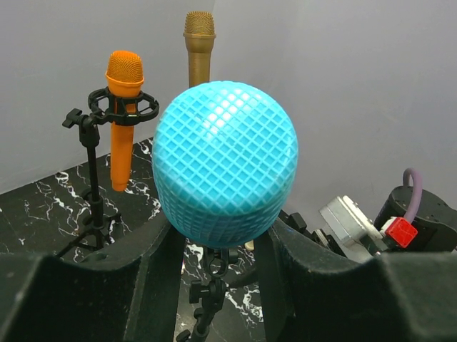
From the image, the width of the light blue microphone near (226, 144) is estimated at 3.7 centimetres.
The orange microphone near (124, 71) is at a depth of 35.9 centimetres.
